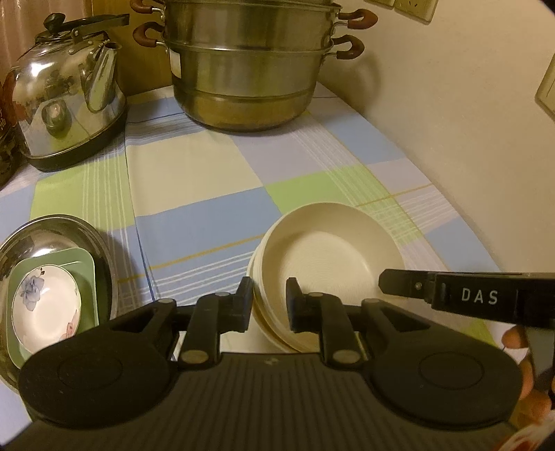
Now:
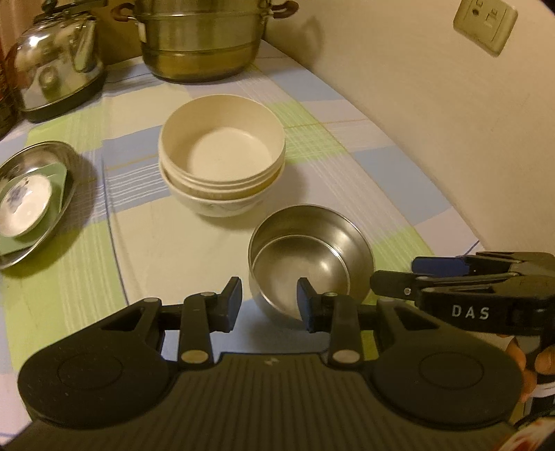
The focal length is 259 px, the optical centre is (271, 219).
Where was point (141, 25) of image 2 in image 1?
[174, 55]
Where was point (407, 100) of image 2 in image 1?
[476, 169]
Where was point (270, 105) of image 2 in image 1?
[336, 171]
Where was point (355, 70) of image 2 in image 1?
[419, 125]
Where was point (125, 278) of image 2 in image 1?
hidden
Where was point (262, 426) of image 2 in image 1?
on the gripper
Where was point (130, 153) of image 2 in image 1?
[177, 242]
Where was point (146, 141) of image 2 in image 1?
[196, 224]
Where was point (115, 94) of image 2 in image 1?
[141, 142]
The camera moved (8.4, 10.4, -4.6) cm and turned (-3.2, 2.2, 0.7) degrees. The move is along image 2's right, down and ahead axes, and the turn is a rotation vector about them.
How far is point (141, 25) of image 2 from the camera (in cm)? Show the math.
Match in image 1: (174, 55)
Lens distortion: too large to triangulate
Depth by eye ≈ 33.6 cm
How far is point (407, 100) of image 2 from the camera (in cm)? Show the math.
Match in image 1: (476, 169)
Lens distortion: too large to triangulate
Depth by eye ≈ 37.2 cm
